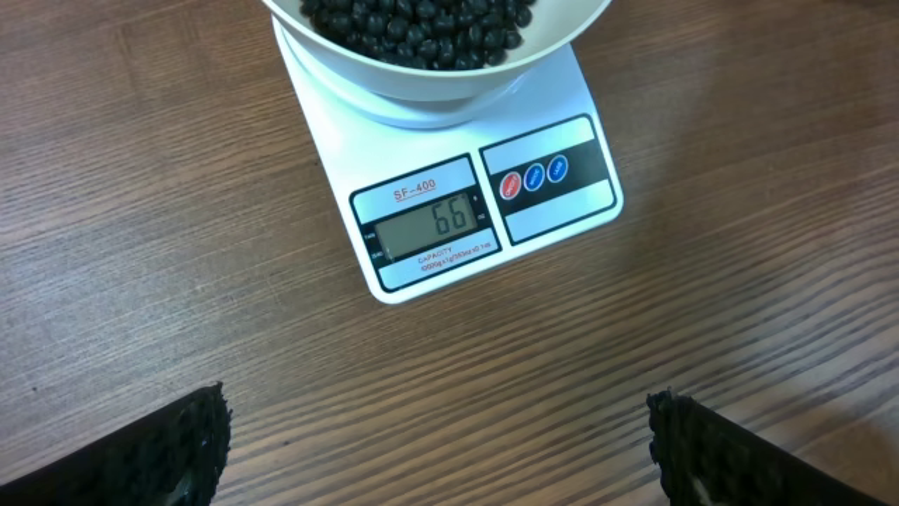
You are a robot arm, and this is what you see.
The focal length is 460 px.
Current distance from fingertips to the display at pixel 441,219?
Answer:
155 mm
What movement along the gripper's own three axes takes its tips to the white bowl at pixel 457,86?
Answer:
right 3 mm, up 53 mm, forward 112 mm
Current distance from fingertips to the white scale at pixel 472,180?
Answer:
165 mm
